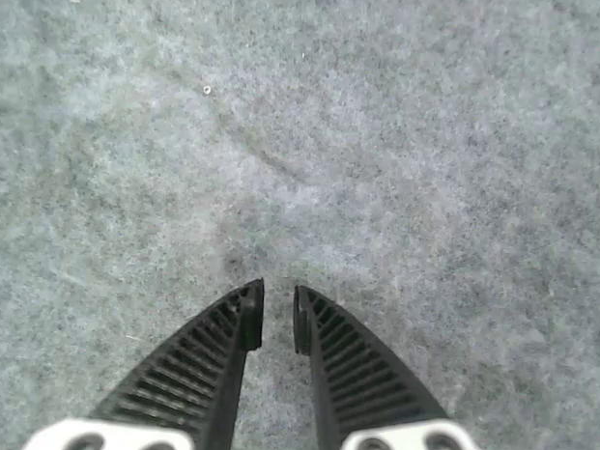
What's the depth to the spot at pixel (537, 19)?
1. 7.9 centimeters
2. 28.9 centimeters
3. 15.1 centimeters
3
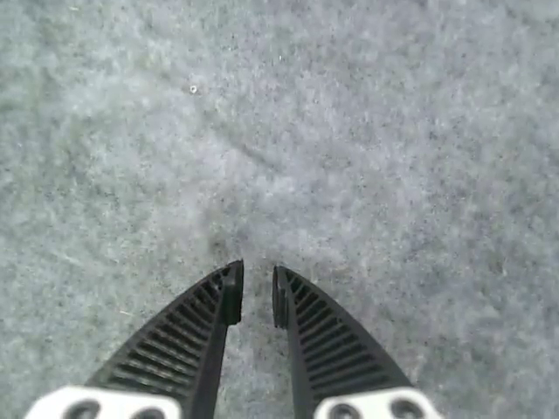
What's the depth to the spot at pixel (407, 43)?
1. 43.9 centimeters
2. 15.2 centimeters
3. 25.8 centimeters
2
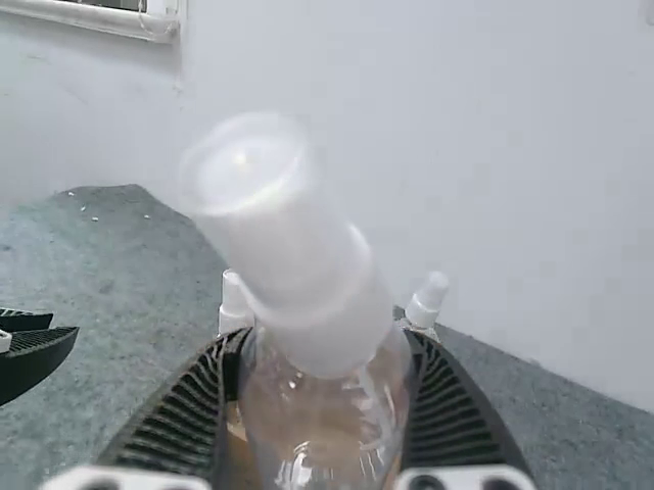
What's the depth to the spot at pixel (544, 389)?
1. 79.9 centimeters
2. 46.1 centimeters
2
